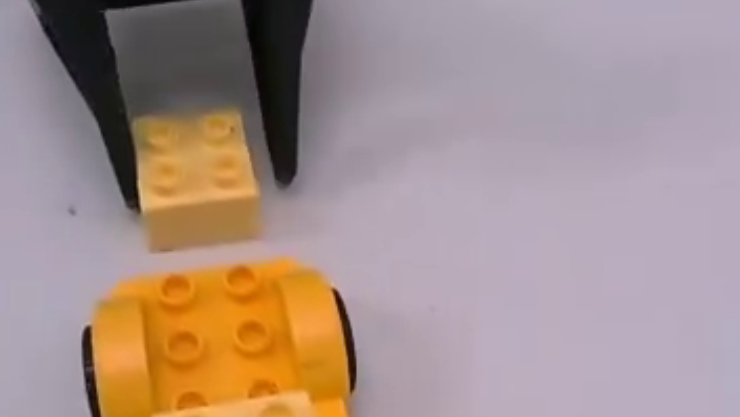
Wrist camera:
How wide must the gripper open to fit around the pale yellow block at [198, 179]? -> 3.1 centimeters.
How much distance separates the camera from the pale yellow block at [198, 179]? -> 22.6 centimeters.
